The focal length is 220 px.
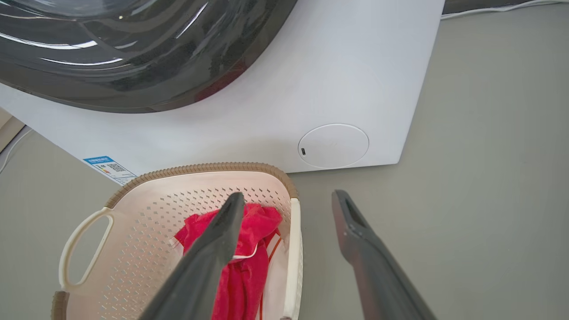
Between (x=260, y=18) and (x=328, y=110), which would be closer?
(x=260, y=18)

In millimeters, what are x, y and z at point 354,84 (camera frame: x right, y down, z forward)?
(93, -125, 291)

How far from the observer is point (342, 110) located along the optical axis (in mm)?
326

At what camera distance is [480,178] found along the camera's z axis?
1.122ft

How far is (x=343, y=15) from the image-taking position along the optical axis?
0.731ft

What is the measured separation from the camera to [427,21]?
22.1 cm

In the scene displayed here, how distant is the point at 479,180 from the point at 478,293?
17.3cm

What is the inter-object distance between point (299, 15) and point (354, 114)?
0.158 metres

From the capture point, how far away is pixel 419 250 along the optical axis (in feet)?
1.039

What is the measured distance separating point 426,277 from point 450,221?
0.307 feet

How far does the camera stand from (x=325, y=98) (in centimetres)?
31.2

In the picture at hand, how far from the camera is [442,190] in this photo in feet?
1.153

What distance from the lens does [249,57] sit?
248mm

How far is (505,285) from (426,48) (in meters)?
0.309

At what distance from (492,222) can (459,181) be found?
0.247 ft

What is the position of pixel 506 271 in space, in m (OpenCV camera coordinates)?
(0.287, 0.121, 0.271)

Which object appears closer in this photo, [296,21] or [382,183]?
[296,21]

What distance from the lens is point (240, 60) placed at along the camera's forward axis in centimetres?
25.0

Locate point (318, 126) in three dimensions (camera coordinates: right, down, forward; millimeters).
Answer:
(54, -83, 353)

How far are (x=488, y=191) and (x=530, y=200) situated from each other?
5.3 cm

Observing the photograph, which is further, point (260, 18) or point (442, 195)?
point (442, 195)
